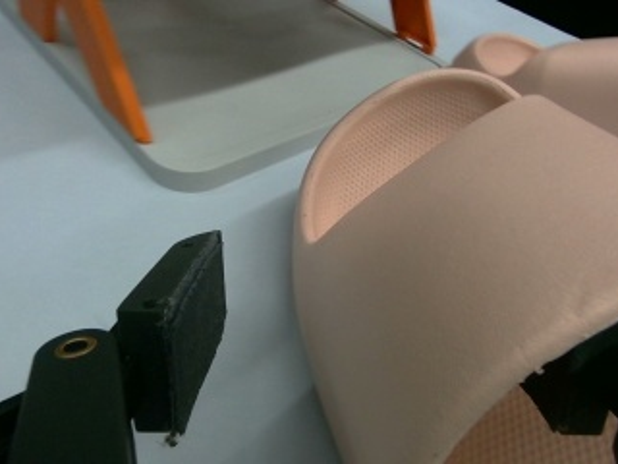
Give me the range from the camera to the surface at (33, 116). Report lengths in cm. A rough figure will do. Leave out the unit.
21
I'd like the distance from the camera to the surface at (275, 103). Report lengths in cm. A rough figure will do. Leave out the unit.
24
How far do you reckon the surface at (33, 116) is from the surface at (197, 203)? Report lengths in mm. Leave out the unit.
102
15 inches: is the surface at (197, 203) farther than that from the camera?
No.
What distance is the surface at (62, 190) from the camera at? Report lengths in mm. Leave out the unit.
183
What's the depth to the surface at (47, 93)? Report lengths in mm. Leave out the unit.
228
